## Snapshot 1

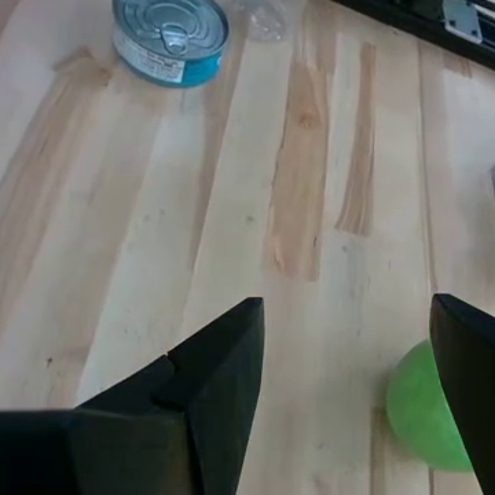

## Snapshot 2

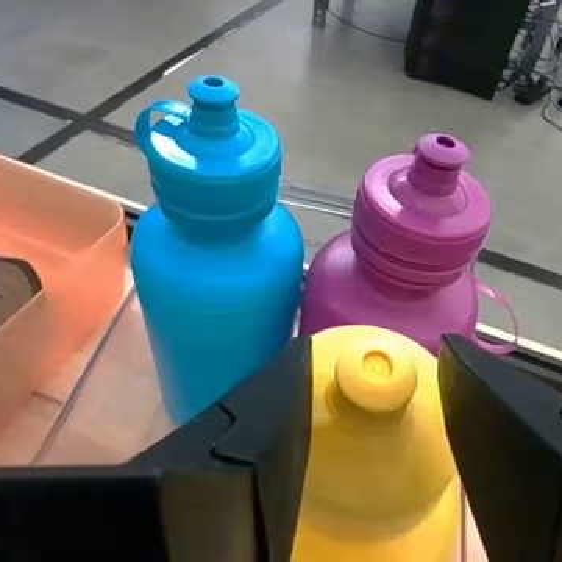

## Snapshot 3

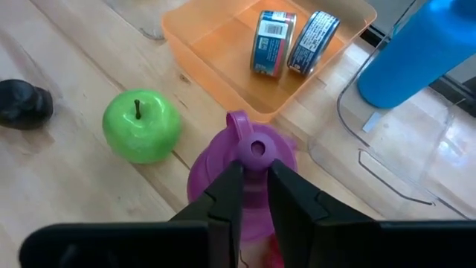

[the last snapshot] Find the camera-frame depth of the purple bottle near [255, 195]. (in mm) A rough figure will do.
113 mm
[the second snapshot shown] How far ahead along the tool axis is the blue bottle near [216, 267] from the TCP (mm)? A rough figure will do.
84 mm
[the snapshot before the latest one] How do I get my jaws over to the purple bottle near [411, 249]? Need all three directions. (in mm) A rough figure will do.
right 13 mm, then up 5 mm, then forward 64 mm
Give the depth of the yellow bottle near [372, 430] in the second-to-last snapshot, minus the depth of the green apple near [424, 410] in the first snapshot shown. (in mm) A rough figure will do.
-149 mm
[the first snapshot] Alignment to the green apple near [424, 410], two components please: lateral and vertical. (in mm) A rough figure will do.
right 50 mm, then down 119 mm
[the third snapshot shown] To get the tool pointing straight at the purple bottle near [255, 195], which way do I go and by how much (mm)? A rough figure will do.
left 2 mm, then down 12 mm
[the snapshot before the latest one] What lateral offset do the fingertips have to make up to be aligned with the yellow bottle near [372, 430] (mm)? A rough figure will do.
left 4 mm
